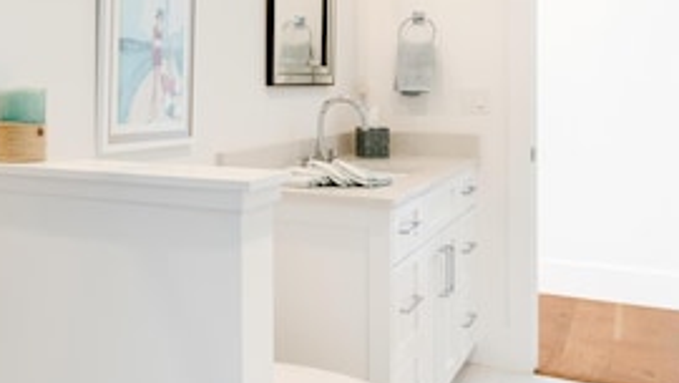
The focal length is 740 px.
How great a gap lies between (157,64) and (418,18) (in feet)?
5.65

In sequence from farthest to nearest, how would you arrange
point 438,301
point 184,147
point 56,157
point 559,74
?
1. point 559,74
2. point 438,301
3. point 184,147
4. point 56,157

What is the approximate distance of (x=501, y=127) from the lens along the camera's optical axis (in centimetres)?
332

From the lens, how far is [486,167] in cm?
335

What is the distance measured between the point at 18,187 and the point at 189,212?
377 mm

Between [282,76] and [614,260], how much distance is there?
2676 mm

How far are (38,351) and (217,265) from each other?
43cm

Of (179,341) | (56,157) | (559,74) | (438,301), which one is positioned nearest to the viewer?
(179,341)

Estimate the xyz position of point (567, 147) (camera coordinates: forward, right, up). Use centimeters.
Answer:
(462, 130, 27)

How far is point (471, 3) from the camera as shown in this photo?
3.33 meters

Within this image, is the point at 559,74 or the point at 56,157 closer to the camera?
the point at 56,157

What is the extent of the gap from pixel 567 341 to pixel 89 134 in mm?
2845

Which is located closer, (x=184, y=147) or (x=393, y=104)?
(x=184, y=147)

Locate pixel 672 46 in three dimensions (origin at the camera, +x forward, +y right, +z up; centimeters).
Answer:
(434, 178, 80)

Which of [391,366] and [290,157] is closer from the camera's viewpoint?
[391,366]

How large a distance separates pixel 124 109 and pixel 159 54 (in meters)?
0.22

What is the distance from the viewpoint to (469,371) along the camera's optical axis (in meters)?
3.39

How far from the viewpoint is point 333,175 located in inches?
92.4

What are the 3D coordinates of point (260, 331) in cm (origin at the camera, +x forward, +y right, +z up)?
(123, -14, -23)

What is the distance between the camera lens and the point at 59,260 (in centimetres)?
130

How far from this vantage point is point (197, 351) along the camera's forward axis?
1.21 m

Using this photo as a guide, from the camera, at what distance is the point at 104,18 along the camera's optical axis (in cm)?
169

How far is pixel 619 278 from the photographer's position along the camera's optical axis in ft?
14.9
